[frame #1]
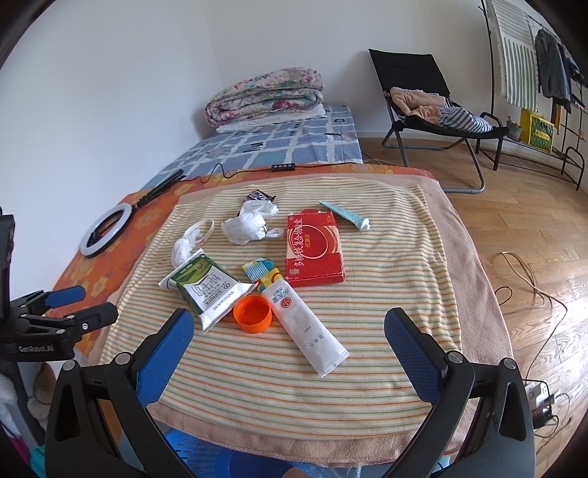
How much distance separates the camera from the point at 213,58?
1.288 metres

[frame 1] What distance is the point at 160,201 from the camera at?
0.640 metres

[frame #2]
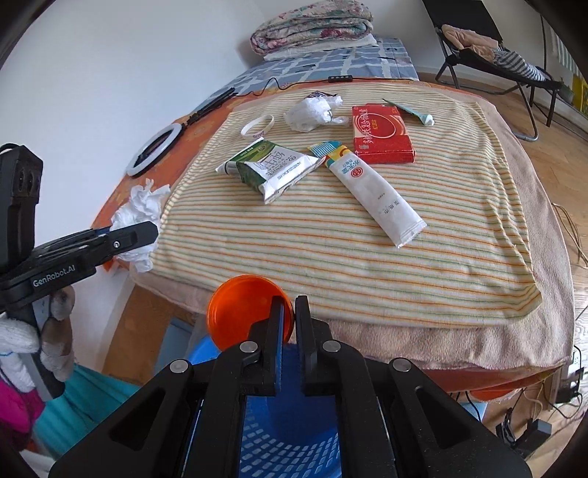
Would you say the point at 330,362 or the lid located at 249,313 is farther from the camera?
the lid located at 249,313

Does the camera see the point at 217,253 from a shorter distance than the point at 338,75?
yes

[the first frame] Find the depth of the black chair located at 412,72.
1.028 metres

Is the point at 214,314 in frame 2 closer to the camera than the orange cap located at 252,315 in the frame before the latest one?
yes

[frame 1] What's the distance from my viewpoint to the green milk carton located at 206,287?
0.297 metres

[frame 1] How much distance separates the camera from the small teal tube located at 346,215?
0.366 metres

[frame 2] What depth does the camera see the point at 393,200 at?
0.206 metres

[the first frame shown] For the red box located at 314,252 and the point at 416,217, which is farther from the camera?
the point at 416,217

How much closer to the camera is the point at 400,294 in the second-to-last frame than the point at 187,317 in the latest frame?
0.340 metres

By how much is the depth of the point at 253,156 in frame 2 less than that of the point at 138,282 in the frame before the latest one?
0.055 metres

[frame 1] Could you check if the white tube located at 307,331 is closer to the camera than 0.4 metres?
yes

